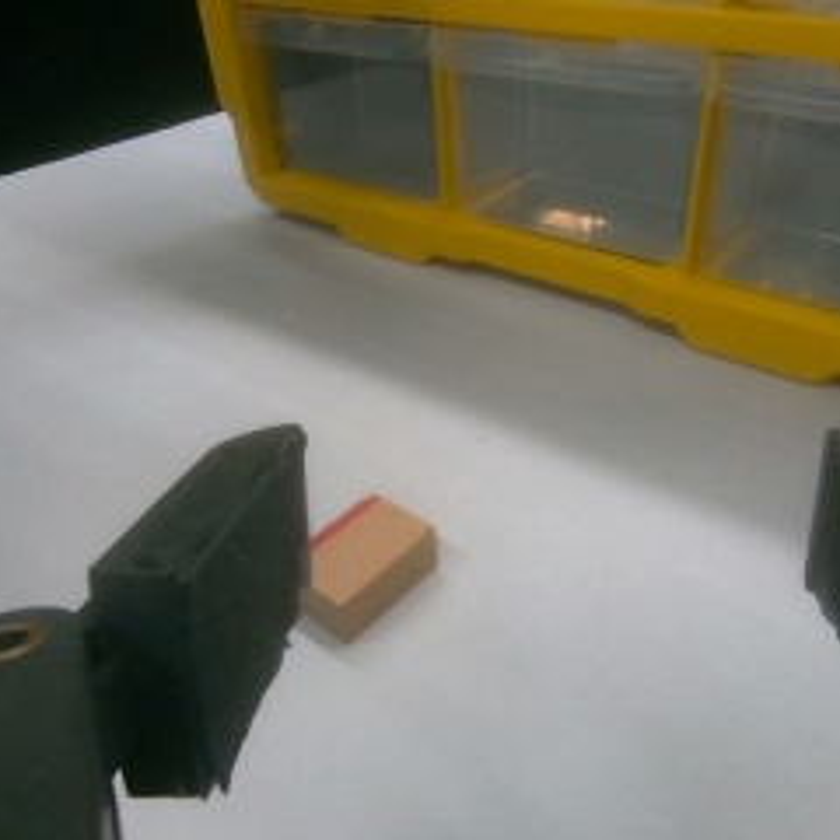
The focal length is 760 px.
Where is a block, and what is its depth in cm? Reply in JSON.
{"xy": [365, 565], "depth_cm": 19.2}
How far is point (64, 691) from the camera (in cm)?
5.6
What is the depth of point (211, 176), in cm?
47.3
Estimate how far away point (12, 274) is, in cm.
36.3
